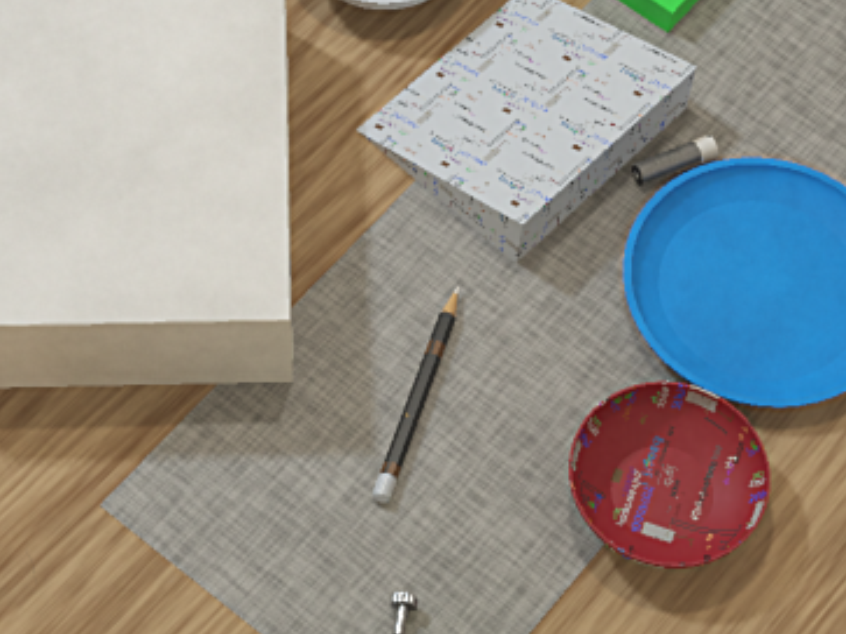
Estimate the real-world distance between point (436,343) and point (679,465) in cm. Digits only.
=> 14.9
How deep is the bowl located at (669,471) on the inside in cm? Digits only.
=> 2.7
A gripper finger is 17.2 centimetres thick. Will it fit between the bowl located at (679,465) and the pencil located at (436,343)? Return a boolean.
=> false
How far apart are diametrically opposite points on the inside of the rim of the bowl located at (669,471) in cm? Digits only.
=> 10.4
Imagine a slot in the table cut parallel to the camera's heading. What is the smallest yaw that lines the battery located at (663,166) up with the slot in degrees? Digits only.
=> 61
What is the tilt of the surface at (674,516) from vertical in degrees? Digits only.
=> 90
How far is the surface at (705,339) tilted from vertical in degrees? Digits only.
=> 90
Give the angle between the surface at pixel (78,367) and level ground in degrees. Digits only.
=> 90
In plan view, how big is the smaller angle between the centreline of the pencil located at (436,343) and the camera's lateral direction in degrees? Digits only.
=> 72
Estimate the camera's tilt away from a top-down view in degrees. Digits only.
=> 29
